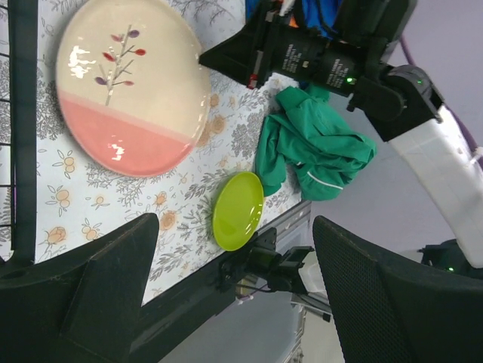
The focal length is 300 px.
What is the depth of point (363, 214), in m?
0.77
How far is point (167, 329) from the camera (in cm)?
48.7
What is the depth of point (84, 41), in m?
0.29
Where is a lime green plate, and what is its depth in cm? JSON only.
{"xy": [237, 215], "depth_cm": 56.4}
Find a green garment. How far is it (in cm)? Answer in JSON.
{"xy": [309, 138], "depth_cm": 56.0}
